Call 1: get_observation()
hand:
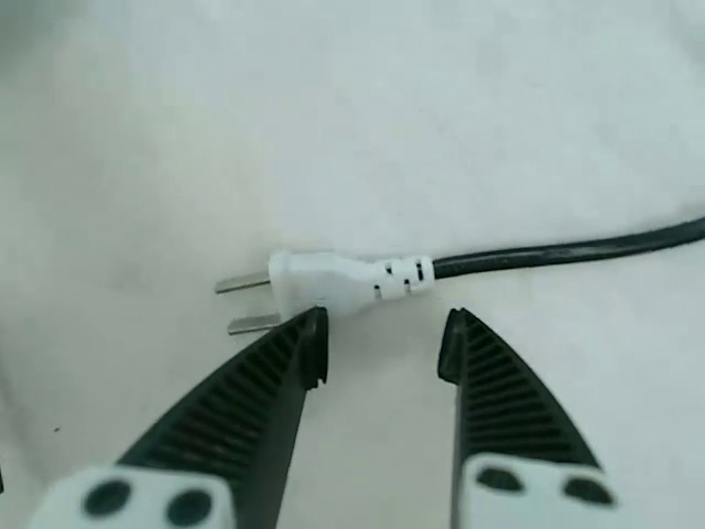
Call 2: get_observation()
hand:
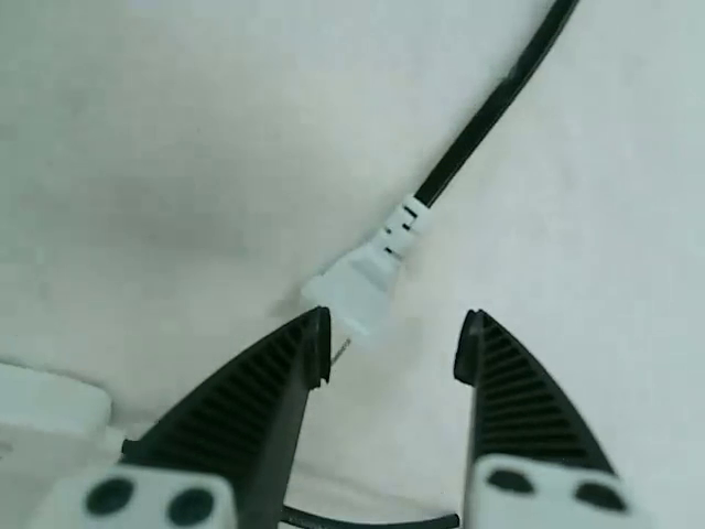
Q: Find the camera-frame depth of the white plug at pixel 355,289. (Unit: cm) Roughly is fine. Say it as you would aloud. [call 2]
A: fourteen centimetres
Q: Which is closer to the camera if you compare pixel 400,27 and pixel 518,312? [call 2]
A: pixel 400,27
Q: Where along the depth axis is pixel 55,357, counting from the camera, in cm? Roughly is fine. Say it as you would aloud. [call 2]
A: sixteen centimetres
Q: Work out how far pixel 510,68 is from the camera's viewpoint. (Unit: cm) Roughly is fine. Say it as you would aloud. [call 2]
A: eleven centimetres
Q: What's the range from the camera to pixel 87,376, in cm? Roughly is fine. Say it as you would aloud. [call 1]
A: fifteen centimetres
